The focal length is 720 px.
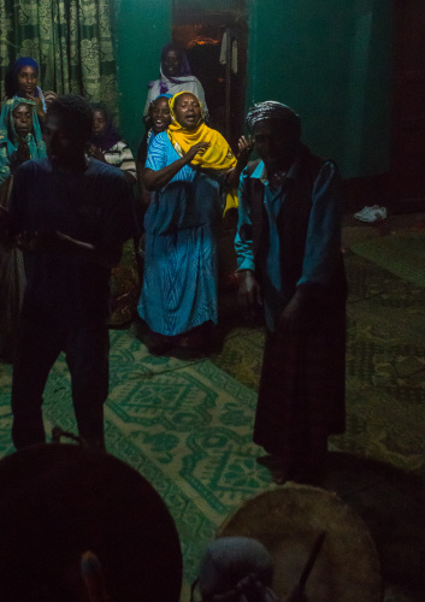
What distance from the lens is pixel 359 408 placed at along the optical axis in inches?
195

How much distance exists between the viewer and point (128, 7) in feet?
22.2

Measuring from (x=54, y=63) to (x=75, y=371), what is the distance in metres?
3.70

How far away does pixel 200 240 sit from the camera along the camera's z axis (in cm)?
574

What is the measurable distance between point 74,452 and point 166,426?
2.39 meters

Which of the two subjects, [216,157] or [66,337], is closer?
[66,337]

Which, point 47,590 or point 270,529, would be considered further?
point 270,529

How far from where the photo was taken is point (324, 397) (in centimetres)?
390

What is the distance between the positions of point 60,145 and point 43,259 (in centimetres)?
54

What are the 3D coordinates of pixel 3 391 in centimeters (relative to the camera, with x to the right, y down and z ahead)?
(-150, 65, 514)

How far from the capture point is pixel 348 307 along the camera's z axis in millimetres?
6637

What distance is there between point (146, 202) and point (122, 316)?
3.30ft

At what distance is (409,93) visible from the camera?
29.4 feet

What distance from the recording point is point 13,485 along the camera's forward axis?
2224 mm

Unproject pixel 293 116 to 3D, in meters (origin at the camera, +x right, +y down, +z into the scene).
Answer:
(0.41, -0.94, 3.66)

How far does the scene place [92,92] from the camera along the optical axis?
6408mm

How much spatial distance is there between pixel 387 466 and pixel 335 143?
17.8ft

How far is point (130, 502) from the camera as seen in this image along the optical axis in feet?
7.84

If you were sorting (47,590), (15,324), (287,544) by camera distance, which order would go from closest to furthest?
(47,590)
(287,544)
(15,324)

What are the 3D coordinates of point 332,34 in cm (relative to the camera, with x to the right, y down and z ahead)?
(141, -313, 838)

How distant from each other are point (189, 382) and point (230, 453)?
38.7 inches

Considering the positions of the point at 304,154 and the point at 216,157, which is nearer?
the point at 304,154

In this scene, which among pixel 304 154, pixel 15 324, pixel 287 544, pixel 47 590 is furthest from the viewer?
pixel 15 324
